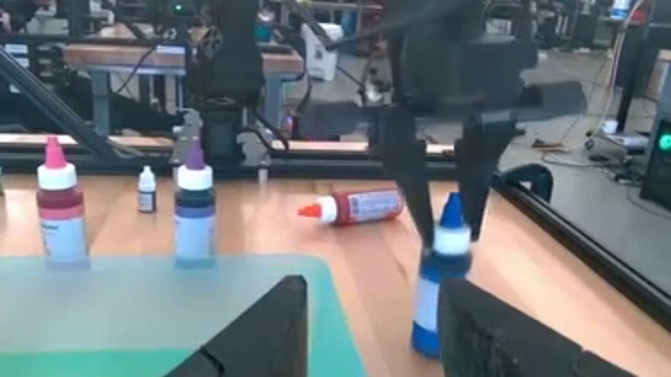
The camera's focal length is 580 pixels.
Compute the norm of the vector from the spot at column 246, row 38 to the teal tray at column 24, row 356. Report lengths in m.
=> Around 0.426 m.
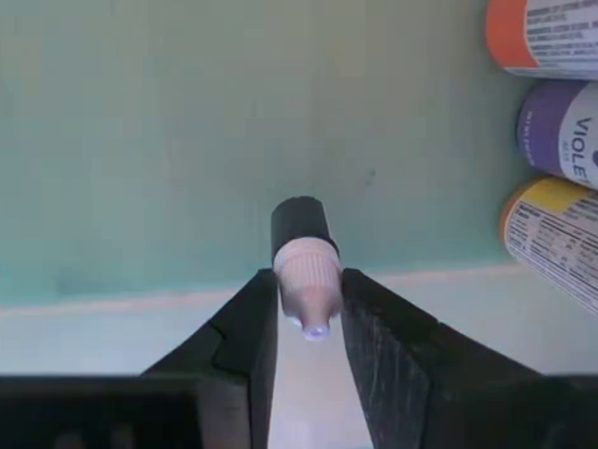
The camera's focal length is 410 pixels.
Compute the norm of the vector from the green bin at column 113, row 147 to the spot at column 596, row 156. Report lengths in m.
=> Around 0.136 m.
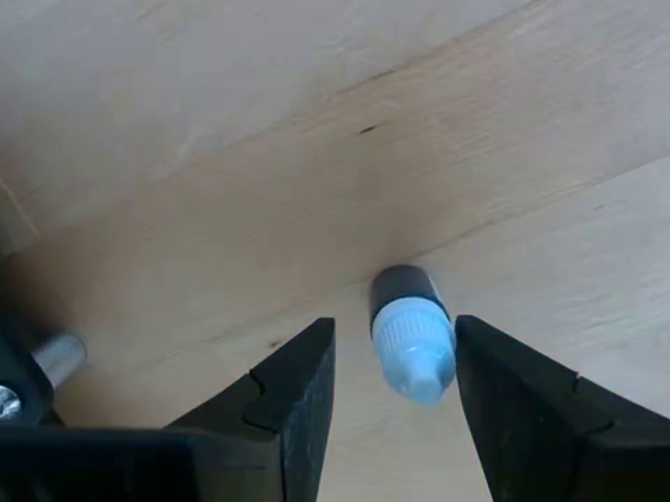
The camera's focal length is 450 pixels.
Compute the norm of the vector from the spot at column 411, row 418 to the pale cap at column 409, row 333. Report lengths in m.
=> Around 0.059 m.
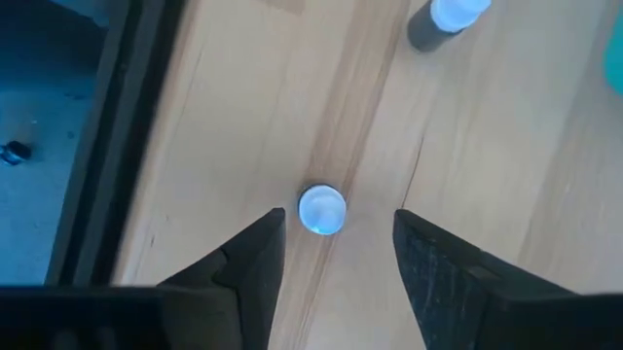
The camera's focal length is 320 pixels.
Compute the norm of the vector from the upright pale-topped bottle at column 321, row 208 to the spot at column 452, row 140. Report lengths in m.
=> Around 0.083 m.
